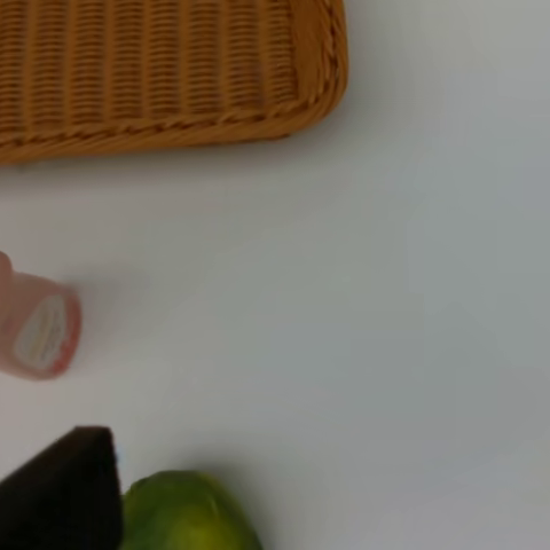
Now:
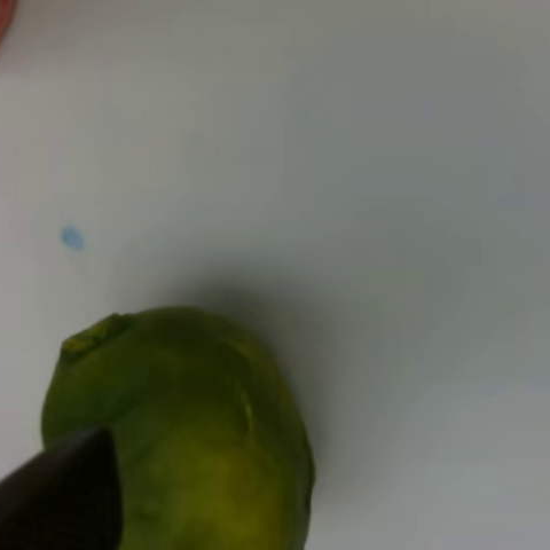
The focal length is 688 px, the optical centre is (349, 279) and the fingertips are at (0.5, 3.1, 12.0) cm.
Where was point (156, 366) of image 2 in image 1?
[164, 489]
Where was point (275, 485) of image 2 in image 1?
[233, 545]
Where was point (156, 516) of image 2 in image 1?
out of view
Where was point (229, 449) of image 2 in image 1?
[205, 525]
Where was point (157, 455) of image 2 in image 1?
[169, 537]
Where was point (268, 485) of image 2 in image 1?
[229, 545]
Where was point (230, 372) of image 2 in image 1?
[202, 488]
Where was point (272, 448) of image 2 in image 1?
[230, 524]
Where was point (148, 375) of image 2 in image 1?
[160, 494]
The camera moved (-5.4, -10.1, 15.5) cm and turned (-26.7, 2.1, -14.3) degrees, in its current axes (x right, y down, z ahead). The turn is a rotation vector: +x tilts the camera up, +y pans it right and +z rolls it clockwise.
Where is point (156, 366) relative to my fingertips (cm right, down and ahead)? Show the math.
Match in image 1: (164, 489)
Lens distortion: small
With the camera's turn undone = (164, 489) rotated by (26.7, -2.1, 14.3) degrees = (134, 109)
Shift in y = 109 − 366 = -257 px
Pixels from centre = 109 − 279 = -170 px
Depth = (focal length × move down − pixels from centre × move ahead) ÷ shift = (688 × (-10.1) − (-170) × 15.5) ÷ (-257) = (-6948.8 − (-2635)) ÷ (-257) = -4313.8 ÷ (-257) = 16.8 cm
Right of the camera = (x − centre x) × depth ÷ focal length = (156 − 349) × 16.8 ÷ 688 = -4.7 cm
Down from the camera = (y − centre y) × depth ÷ focal length = (366 − 279) × 16.8 ÷ 688 = 2.1 cm
Offset = (right, down, depth) − fingertips = (-4.7, 2.1, 16.8) − (0.5, 3.1, 12.0) = (-5.2, -1.0, 4.8) cm
Would the fingertips close on that exact spot? no
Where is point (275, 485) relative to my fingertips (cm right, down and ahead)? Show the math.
Match in image 1: (233, 545)
Lens distortion: small
With the camera's turn undone = (233, 545) rotated by (26.7, -2.1, 14.3) degrees = (194, 178)
Shift in y = 178 − 485 = -307 px
Pixels from centre = 178 − 279 = -101 px
Depth = (focal length × move down − pixels from centre × move ahead) ÷ shift = (688 × (-10.1) − (-101) × 15.5) ÷ (-307) = (-6948.8 − (-1565.5)) ÷ (-307) = -5383.3 ÷ (-307) = 17.5 cm
Right of the camera = (x − centre x) × depth ÷ focal length = (275 − 349) × 17.5 ÷ 688 = -1.9 cm
Down from the camera = (y − centre y) × depth ÷ focal length = (485 − 279) × 17.5 ÷ 688 = 5.2 cm
Offset = (right, down, depth) − fingertips = (-1.9, 5.2, 17.5) − (0.5, 3.1, 12.0) = (-2.4, 2.1, 5.5) cm
Would the fingertips close on that exact spot? no
